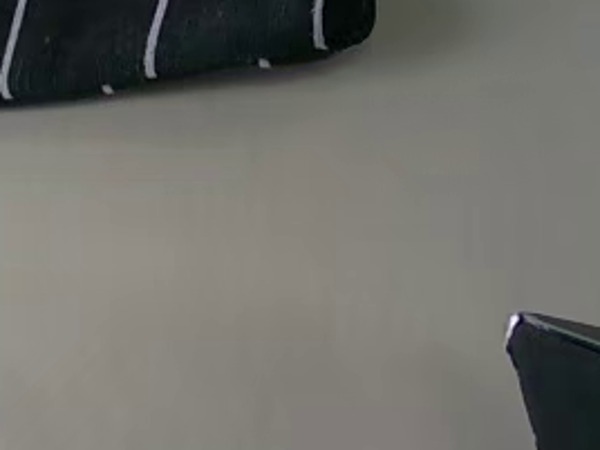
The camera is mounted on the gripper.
### What distance is there between point x=287, y=428 and point x=50, y=148? Measure in millimetres.
91

### Which sits further from the lens, point x=50, y=148 or point x=204, y=424?
point x=50, y=148

### How much distance separates the camera from point x=173, y=79? Measure in millimetres.
194

